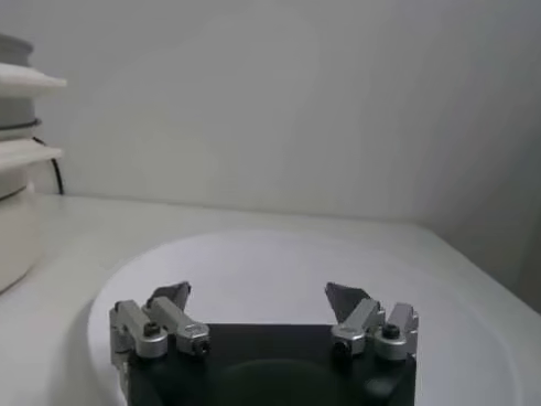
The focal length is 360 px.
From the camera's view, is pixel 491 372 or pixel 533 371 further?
pixel 533 371

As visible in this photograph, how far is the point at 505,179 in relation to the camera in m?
0.609

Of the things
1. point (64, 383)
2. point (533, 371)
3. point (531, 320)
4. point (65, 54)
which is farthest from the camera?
point (65, 54)

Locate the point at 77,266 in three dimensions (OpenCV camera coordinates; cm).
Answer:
(-20.9, 6.9, 37.3)

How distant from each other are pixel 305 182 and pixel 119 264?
330mm

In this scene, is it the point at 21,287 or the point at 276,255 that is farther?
the point at 276,255

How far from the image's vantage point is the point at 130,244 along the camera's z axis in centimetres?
43.9

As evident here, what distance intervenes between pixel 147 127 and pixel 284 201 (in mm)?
258

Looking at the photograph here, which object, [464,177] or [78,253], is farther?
[464,177]

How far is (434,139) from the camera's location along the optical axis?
1.926ft

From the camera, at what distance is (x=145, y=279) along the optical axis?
1.045 feet

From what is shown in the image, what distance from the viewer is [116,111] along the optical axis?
566mm

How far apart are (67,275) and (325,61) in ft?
1.478

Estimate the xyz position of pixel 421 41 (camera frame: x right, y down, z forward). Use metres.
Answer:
(0.218, -0.234, 0.541)

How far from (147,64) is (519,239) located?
680 millimetres

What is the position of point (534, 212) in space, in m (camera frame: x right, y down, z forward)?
(0.435, 0.016, 0.628)

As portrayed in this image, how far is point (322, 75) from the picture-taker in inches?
21.81

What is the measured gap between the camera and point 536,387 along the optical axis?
279 millimetres

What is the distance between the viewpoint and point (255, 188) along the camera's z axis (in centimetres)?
60.9

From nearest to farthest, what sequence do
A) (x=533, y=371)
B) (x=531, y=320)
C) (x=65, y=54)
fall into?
(x=533, y=371) → (x=531, y=320) → (x=65, y=54)

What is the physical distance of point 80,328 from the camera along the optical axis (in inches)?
11.00

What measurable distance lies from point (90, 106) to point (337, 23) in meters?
0.403

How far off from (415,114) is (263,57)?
0.249 meters
